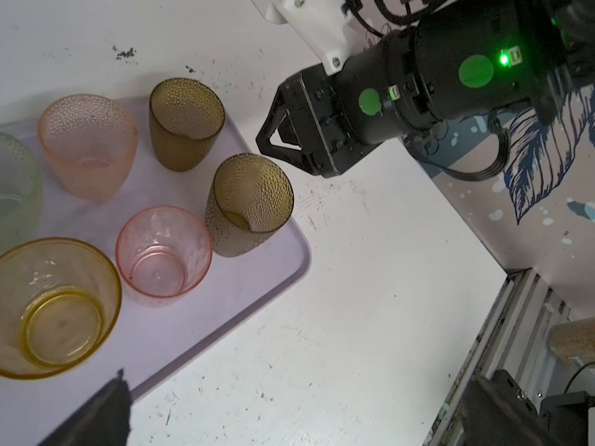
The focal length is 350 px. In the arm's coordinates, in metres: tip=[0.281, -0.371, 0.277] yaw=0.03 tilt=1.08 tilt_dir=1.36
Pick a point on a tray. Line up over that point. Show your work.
Tray: at (156, 337)
Where the gripper would land: (165, 418)
Offset right in the image ≈ -0.019 m
Offset up in the image ≈ 0.060 m
Image right, in the arm's axes = (cos(yaw), sin(yaw)) = (cos(0.03), sin(0.03)) = (1.000, 0.030)
Image up, in the arm's axes = (-sin(yaw), cos(yaw)) = (-0.030, 1.000)
Move = offset right · image right + offset up · image up = -0.019 · (1.000, 0.030) + 0.060 · (-0.030, 1.000) = (-0.021, 0.059) m
New position = tip + move = (0.281, -0.371) + (-0.021, 0.059) = (0.260, -0.312) m
Length of the move = √((-0.021)² + 0.059²) = 0.063 m
Lined up already (within 0.02 m)? 0.063 ≥ 0.02, so no
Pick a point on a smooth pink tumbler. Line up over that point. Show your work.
Smooth pink tumbler: at (163, 250)
Where the gripper would land: (165, 418)
Offset right in the image ≈ -0.029 m
Offset up in the image ≈ 0.137 m
Image right, in the arm's axes = (cos(yaw), sin(yaw)) = (cos(0.03), sin(0.03)) = (1.000, 0.030)
Image up, in the arm's axes = (-sin(yaw), cos(yaw)) = (-0.030, 1.000)
Move = offset right · image right + offset up · image up = -0.029 · (1.000, 0.030) + 0.137 · (-0.030, 1.000) = (-0.033, 0.136) m
New position = tip + move = (0.281, -0.371) + (-0.033, 0.136) = (0.248, -0.235) m
Length of the move = √((-0.033)² + 0.136²) = 0.140 m
Lined up already (within 0.02 m)? 0.140 ≥ 0.02, so no
